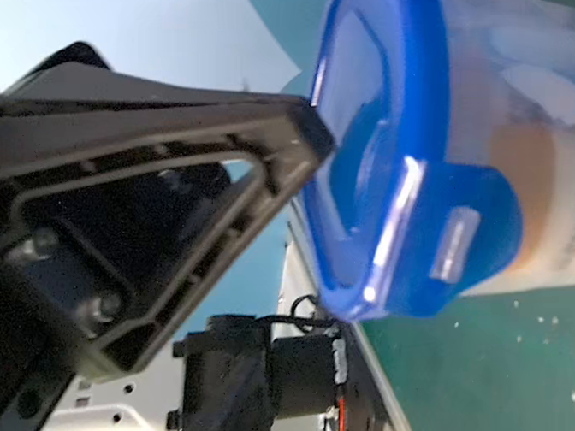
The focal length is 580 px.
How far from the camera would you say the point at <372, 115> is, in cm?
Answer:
Around 12.9 cm
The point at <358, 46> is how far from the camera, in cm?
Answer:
Around 13.8 cm
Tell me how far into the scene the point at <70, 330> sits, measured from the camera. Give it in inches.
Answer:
Around 6.4 in
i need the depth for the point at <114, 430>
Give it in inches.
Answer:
Around 20.5 in
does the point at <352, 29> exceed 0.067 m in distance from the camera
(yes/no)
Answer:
Yes
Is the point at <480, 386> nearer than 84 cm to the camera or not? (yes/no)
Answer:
Yes
